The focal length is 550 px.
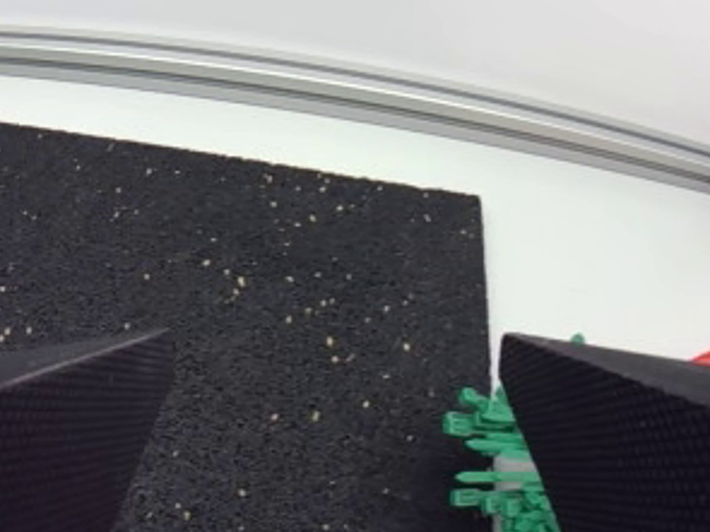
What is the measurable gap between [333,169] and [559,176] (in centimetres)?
21.8

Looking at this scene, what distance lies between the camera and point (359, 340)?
0.35 m

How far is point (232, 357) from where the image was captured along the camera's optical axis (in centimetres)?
33.1

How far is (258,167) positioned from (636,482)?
39.0cm

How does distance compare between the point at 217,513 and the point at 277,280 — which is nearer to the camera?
the point at 217,513

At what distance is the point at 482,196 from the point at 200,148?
0.24m

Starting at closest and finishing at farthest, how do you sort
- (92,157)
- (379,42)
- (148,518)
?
(148,518), (92,157), (379,42)

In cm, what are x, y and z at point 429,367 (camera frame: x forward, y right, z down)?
(34.8, 4.8, 6.6)

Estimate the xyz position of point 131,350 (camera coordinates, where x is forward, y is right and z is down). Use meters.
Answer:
(0.086, -0.037, 0.015)

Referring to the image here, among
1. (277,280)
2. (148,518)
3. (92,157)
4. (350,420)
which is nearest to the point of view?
(148,518)

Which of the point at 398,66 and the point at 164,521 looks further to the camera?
the point at 398,66

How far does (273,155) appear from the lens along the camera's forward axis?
1.473 ft

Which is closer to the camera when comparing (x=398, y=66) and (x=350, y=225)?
(x=350, y=225)

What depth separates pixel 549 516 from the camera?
0.22 metres

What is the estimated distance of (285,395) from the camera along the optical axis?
32.2cm

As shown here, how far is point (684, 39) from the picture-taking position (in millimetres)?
420

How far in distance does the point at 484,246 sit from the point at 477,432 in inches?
8.45

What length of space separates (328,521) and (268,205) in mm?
228

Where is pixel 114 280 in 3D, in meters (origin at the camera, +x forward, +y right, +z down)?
(0.345, -0.162, 0.013)

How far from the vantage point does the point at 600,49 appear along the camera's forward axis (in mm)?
446

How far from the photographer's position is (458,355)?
0.36 meters

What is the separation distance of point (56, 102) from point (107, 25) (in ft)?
0.30

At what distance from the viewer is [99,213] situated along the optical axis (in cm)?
37.2
